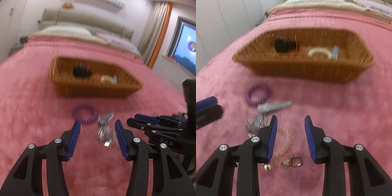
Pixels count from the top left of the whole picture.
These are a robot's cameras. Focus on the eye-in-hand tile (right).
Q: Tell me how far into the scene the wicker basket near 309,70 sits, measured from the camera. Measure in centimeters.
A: About 17.9 cm.
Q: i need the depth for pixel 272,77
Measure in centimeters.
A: Roughly 22.9 cm.
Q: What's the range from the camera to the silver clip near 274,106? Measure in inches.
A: Roughly 6.8 in from the viewpoint.
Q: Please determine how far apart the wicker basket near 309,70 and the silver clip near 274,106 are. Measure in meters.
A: Approximately 0.084 m.
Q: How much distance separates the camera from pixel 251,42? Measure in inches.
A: Roughly 9.8 in from the viewpoint.
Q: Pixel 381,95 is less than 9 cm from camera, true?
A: No
